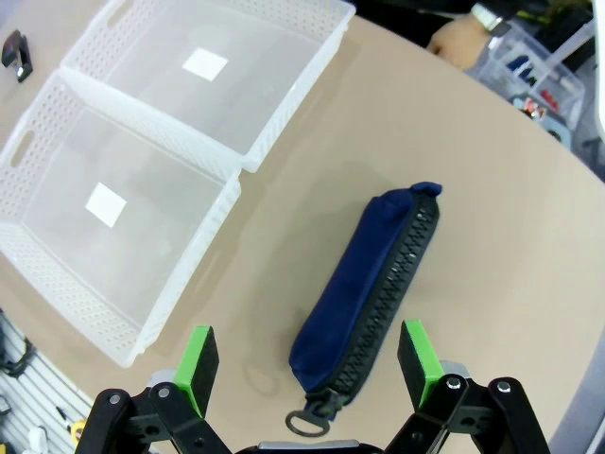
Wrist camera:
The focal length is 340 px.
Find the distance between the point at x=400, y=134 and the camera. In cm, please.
Approx. 36.7 cm.
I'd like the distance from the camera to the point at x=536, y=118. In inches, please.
Approx. 34.0 in.
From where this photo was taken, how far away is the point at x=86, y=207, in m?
Approx. 0.356 m.
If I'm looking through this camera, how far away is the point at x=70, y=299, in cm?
Approx. 29.7 cm.
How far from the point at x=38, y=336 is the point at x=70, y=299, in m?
Approx. 0.128 m.
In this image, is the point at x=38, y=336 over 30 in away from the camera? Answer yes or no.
No.
